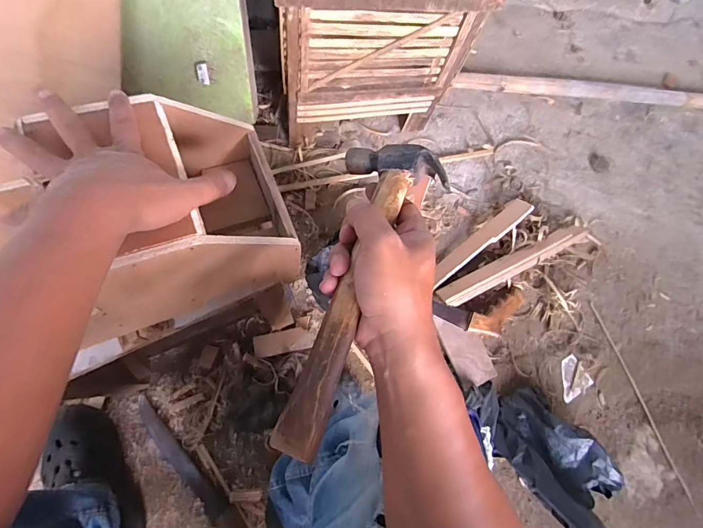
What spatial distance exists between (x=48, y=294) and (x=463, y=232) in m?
0.784

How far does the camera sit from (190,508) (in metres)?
0.697

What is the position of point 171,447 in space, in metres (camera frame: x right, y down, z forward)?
(-0.322, 0.329, 0.719)

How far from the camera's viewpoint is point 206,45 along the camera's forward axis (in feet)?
2.449

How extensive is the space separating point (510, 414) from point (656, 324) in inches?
15.58

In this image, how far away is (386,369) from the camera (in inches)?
10.55

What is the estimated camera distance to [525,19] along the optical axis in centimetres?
106.5

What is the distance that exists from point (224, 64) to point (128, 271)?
1.937ft

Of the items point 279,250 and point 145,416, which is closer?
point 279,250

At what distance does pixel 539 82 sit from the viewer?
39.29 inches

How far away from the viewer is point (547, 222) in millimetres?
868

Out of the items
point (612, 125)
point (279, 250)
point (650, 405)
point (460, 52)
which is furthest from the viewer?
point (612, 125)

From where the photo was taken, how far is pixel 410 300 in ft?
0.843

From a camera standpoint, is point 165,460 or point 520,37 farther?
point 520,37

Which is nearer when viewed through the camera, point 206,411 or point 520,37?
point 206,411

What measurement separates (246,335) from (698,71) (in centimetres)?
133.8

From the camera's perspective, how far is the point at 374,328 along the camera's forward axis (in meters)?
0.268

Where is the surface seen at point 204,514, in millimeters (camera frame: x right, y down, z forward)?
(-256, 436, 696)

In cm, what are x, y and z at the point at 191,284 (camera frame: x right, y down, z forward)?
(-16.1, 2.0, 40.2)

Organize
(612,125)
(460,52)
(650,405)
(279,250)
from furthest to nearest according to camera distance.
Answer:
(612,125)
(650,405)
(460,52)
(279,250)

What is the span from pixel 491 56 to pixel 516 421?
89.3 centimetres

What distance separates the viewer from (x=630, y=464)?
783mm

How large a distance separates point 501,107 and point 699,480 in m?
0.919
